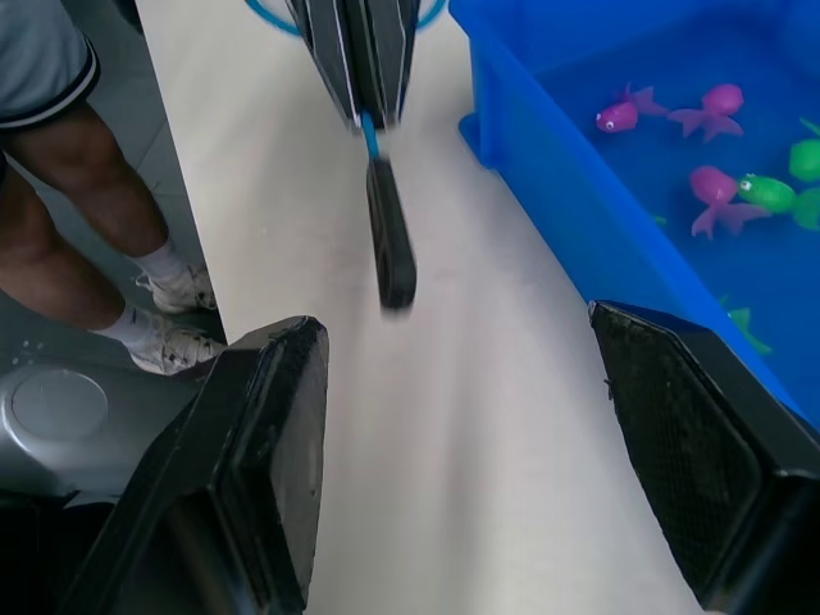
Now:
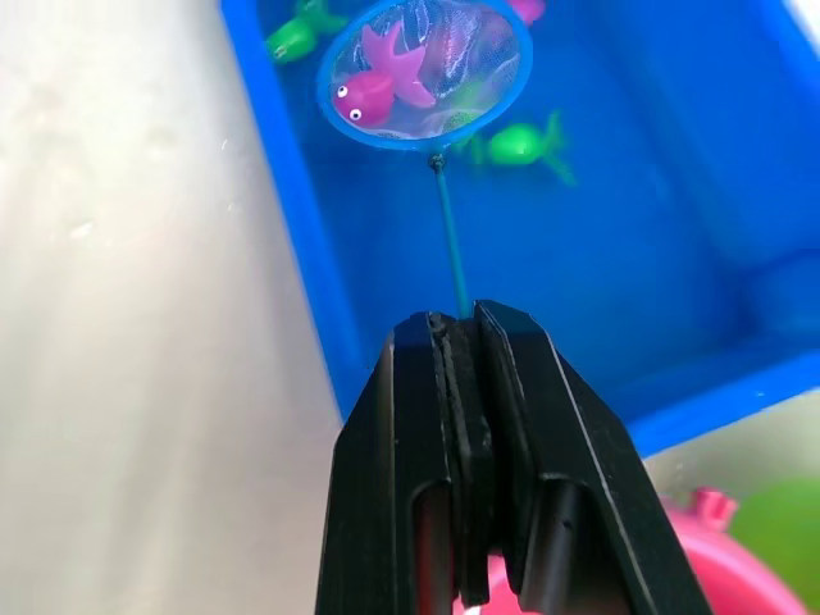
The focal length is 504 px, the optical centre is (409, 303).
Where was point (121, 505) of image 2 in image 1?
out of view
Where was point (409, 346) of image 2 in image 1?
on the gripper
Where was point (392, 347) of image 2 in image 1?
on the gripper
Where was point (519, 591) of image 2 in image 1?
on the gripper
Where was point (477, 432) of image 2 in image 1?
on the gripper
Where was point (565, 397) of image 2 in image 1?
on the gripper
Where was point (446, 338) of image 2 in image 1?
on the gripper
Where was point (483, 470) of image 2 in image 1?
on the gripper
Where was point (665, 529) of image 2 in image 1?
on the gripper
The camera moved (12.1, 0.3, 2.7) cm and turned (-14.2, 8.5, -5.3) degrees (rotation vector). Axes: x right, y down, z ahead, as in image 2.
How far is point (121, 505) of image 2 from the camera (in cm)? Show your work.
Same point in image 1: out of view, so can't triangulate
Estimated depth ≈ 19.2 cm
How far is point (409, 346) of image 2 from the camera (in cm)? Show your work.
Same point in image 1: it moves with the camera, so can't triangulate
Estimated depth ≈ 7.2 cm
